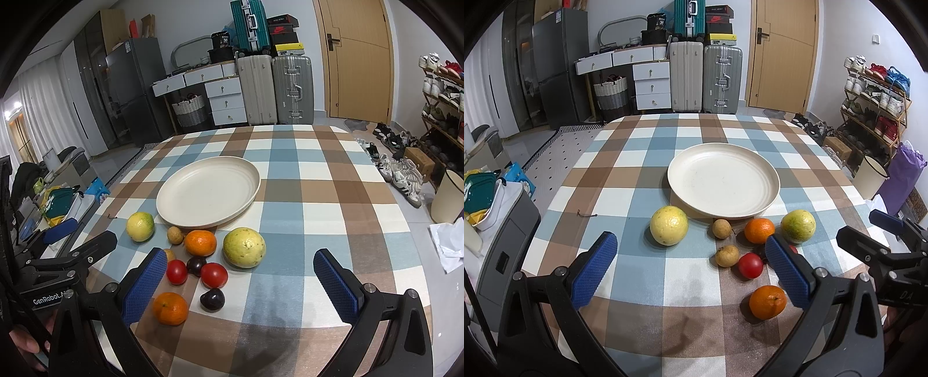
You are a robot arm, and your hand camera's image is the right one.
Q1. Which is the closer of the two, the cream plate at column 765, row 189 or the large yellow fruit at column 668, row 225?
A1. the large yellow fruit

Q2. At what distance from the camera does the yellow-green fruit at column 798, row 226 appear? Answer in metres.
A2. about 0.199 metres

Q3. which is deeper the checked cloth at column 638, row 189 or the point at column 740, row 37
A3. the point at column 740, row 37

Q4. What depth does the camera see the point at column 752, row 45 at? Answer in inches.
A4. about 68.6 inches

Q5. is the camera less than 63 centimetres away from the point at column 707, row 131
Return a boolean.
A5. true

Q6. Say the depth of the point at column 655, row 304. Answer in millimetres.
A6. about 166 millimetres

